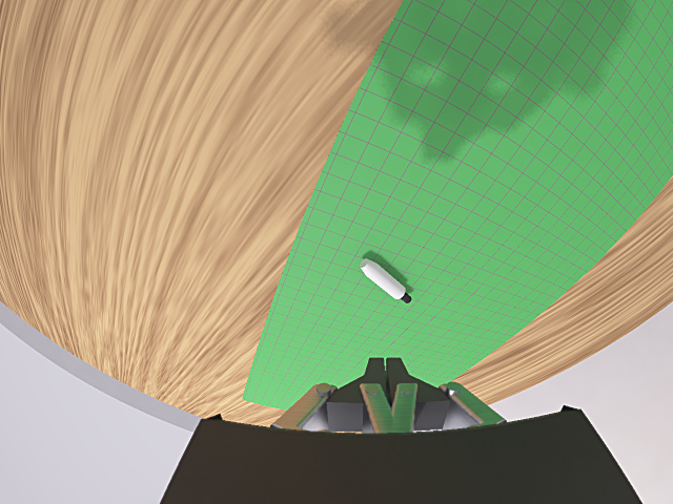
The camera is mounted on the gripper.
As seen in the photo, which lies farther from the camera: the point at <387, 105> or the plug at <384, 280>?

The plug at <384, 280>

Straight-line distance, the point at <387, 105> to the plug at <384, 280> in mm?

Approx. 101 millimetres

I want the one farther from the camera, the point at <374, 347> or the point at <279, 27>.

The point at <374, 347>

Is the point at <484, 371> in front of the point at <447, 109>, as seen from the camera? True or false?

False

